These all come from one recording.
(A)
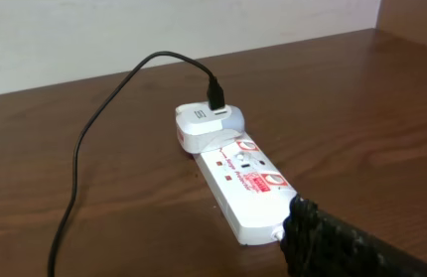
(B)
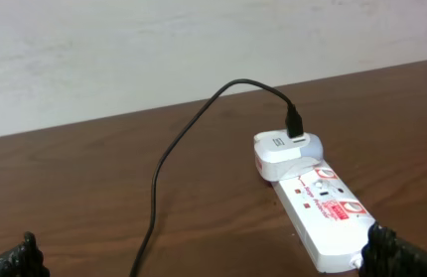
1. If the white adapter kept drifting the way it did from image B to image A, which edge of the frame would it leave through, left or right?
left
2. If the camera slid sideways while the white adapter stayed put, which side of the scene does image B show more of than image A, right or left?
left
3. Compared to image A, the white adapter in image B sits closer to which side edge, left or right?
right
